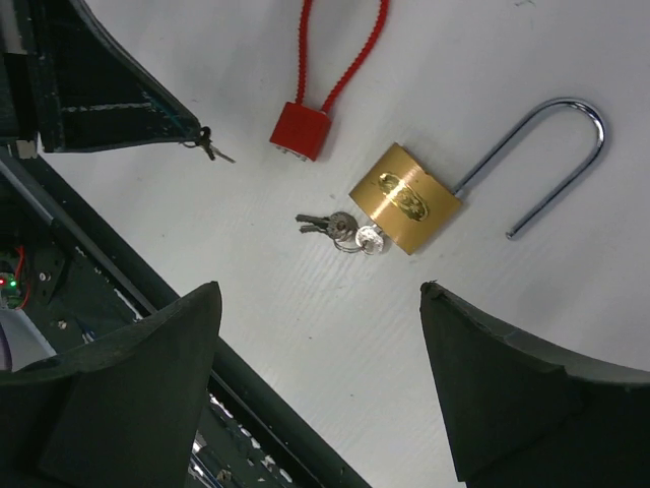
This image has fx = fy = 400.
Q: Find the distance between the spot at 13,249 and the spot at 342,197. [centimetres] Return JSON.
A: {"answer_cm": 37.3}
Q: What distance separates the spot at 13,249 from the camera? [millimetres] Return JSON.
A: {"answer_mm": 417}
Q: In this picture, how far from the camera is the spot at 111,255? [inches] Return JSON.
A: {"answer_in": 15.2}
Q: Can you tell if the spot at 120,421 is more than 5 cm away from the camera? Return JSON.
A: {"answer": true}
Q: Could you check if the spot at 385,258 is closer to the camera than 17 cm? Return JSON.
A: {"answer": false}
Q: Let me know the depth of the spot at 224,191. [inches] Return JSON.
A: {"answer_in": 12.6}
